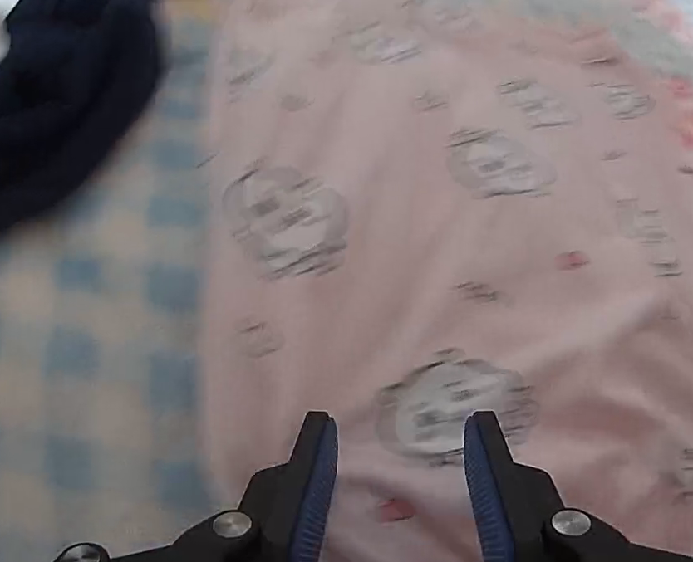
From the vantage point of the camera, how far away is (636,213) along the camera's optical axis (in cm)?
20.5

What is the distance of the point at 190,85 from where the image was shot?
0.655 feet

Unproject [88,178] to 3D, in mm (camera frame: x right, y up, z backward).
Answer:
(-87, 34, -153)

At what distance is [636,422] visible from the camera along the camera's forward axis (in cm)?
15.2

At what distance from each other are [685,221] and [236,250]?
22.1 centimetres

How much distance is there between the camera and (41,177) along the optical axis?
0.14 metres

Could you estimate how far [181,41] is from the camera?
222mm

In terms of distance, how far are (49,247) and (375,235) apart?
104 millimetres

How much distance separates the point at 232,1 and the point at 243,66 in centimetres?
7.6

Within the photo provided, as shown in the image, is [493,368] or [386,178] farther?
[386,178]

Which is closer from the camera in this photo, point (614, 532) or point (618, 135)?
point (614, 532)

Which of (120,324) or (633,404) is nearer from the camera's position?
(120,324)

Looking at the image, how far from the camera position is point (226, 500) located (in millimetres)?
118

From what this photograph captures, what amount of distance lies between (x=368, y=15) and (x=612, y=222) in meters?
0.18

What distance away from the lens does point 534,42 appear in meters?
0.30

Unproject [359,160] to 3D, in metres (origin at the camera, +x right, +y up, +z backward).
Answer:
(0.004, 0.045, -0.189)

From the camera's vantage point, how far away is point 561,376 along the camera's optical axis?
153 mm

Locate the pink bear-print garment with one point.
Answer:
(491, 241)
